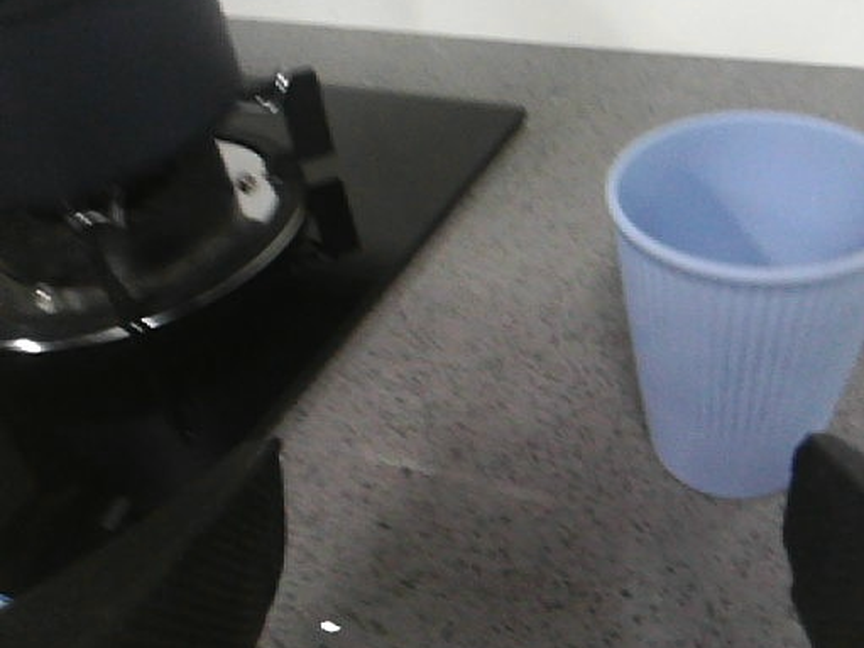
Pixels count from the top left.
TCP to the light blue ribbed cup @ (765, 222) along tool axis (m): 0.165
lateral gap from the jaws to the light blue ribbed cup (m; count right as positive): +0.074
